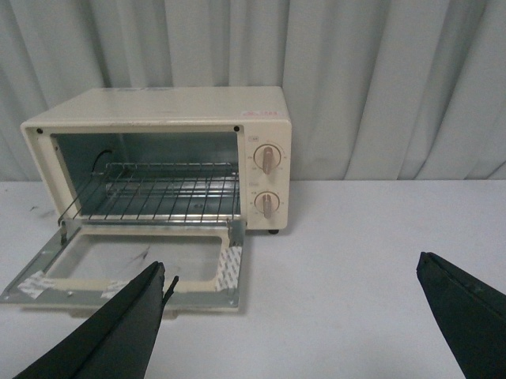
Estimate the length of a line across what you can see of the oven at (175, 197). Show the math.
Physical span ≈ 34.3 cm
Endpoints: (50, 196), (287, 199)
Span in the image = √((287 - 50)² + (199 - 196)²) = 237 px
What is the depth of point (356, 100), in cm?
57.3
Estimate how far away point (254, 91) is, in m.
0.56
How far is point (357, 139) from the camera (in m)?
0.60
